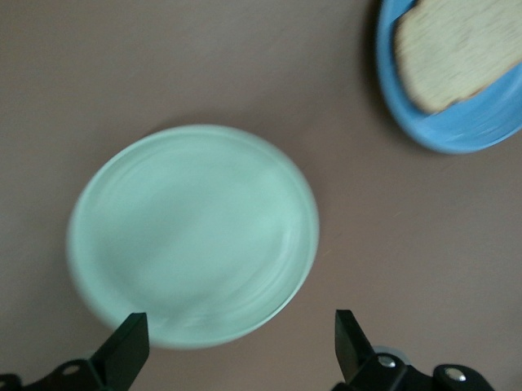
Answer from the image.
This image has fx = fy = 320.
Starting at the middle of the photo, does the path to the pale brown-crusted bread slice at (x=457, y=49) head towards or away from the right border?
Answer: Towards
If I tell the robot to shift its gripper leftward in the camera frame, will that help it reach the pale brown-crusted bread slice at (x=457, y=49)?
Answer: No
